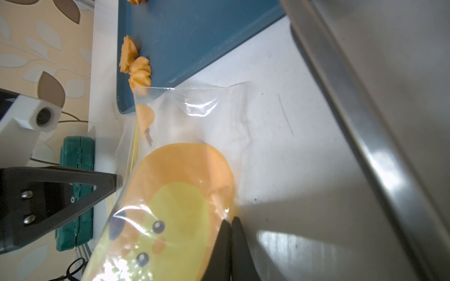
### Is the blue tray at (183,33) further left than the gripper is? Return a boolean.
True

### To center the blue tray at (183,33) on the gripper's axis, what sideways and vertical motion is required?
4.1 centimetres to the left, then 10.3 centimetres up.

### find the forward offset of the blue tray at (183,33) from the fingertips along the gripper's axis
9.9 centimetres.

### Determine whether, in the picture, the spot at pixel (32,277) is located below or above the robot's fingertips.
Below.

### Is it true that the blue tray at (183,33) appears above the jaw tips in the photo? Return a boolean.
True.

